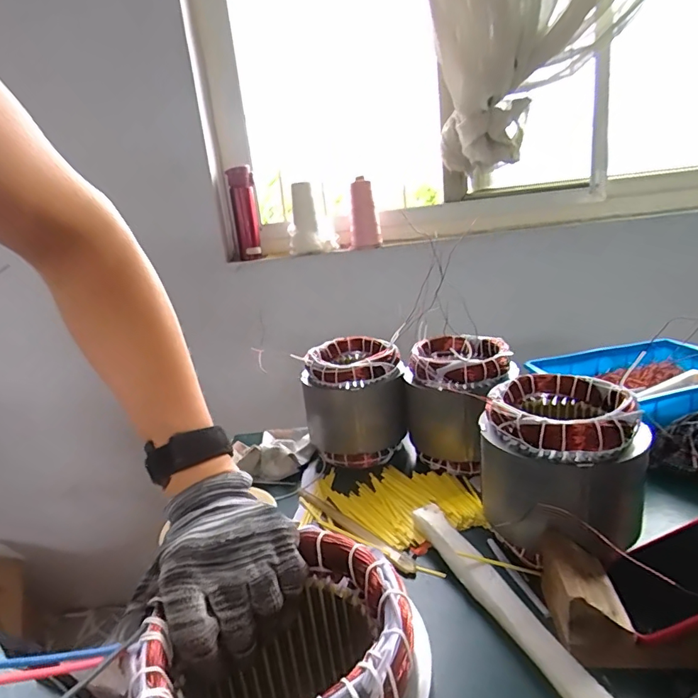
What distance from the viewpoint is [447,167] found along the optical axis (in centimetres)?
112.4

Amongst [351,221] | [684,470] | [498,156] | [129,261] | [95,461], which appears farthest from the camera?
[95,461]

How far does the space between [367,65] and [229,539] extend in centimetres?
118.3

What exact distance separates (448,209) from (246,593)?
3.660 feet

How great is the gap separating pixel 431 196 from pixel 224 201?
1.677 feet

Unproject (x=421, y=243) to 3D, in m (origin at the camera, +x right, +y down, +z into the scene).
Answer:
(0.173, -0.253, 1.130)

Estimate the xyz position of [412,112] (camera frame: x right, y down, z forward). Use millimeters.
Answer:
(150, -561, 1116)

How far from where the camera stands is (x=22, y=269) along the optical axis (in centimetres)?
114.7

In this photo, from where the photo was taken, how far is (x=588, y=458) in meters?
0.424

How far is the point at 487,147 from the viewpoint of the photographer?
1.015m

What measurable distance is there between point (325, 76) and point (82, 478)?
4.219 feet

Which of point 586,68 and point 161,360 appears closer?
point 161,360

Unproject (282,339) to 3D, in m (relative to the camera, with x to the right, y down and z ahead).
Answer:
(-0.172, -0.023, 1.208)

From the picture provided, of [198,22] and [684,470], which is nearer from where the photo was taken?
[684,470]

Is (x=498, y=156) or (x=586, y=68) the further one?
(x=586, y=68)

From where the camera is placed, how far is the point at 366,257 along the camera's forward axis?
1159 mm

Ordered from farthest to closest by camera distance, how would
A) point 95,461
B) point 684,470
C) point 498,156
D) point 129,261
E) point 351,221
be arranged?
1. point 95,461
2. point 351,221
3. point 498,156
4. point 684,470
5. point 129,261

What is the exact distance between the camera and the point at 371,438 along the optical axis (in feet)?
2.214

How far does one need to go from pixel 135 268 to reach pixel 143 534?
1.241m

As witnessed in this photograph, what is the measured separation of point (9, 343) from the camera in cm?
124.3

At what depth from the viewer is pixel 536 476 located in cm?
42.9

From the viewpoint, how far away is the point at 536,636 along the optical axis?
1.250 ft

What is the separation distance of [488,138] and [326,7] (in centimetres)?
52.2
